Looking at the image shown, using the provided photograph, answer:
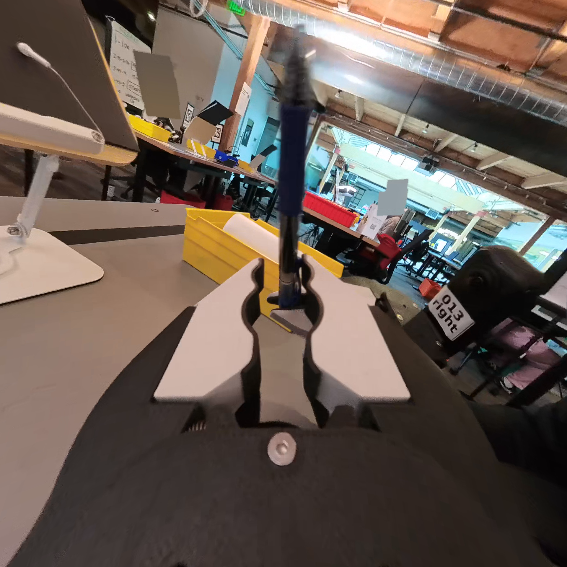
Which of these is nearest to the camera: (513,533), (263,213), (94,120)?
(513,533)

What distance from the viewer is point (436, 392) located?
0.064 metres

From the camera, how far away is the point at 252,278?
4.38 inches

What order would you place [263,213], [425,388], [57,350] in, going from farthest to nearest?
1. [263,213]
2. [57,350]
3. [425,388]

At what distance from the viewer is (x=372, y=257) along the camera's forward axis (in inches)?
92.85

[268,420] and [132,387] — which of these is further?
[268,420]

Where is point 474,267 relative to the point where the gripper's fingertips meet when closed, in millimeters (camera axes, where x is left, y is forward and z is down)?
(-145, 29, 3)

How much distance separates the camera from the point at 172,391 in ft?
0.210

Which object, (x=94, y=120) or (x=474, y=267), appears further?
(x=94, y=120)

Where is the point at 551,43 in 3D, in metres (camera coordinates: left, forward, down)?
(-2.835, 2.514, -2.533)

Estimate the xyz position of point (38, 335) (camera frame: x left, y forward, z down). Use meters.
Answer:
(0.238, 0.231, 0.051)

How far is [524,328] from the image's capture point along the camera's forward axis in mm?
1980

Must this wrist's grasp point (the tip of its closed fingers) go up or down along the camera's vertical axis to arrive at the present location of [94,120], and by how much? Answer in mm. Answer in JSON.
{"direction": "up", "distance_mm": 180}

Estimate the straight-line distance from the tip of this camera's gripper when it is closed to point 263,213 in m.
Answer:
4.917

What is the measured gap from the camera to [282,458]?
5.2 centimetres

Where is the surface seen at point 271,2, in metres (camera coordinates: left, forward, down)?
(0.154, 3.141, -3.710)

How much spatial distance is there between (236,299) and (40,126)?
0.930 ft

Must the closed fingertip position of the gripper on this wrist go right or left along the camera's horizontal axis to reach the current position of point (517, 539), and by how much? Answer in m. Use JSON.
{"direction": "right", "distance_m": 0.040}

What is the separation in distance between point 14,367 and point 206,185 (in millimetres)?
3379

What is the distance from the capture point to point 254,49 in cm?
369.4

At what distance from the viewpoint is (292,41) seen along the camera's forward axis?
3630 mm

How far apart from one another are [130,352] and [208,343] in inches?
9.15

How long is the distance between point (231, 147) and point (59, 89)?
4.618 m

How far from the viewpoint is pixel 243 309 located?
93 mm

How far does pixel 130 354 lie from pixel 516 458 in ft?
1.535

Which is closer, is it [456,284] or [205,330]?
[205,330]

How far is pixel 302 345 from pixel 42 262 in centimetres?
37.8
